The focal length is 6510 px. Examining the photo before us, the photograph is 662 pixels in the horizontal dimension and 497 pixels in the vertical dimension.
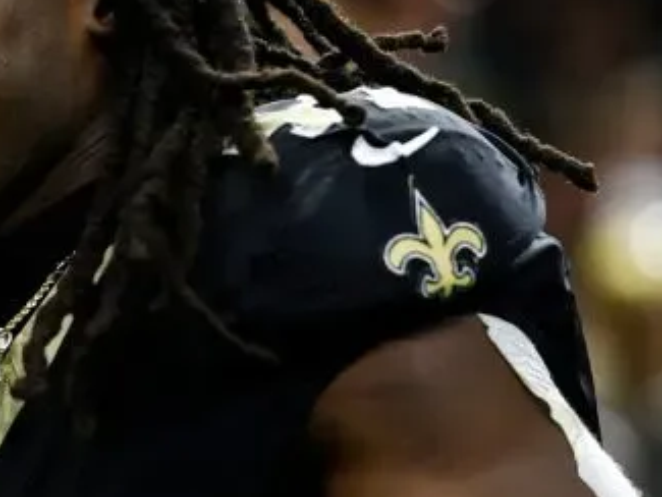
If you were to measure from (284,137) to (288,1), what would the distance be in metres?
0.55

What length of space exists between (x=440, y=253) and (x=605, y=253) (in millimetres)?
12207

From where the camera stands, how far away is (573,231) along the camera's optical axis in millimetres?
17732

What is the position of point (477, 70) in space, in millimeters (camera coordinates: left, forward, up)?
(-454, 20201, 552)

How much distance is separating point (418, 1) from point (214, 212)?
13913 millimetres

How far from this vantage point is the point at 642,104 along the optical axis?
1859 cm

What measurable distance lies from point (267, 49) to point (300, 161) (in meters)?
0.51

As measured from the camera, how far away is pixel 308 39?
5.81 metres

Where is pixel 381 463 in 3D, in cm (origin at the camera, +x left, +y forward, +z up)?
(-4, 483, -16)

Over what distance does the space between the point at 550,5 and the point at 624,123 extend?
4177 millimetres

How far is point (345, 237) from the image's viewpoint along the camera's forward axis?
4900 millimetres

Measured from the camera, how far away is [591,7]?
22.2 meters

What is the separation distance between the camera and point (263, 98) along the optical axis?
541cm

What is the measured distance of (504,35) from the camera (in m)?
22.6

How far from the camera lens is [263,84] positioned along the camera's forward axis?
206 inches

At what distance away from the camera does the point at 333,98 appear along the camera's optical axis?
517 cm

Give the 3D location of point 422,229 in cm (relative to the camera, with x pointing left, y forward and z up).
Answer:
(-7, 489, 1)

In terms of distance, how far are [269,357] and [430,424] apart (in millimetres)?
166
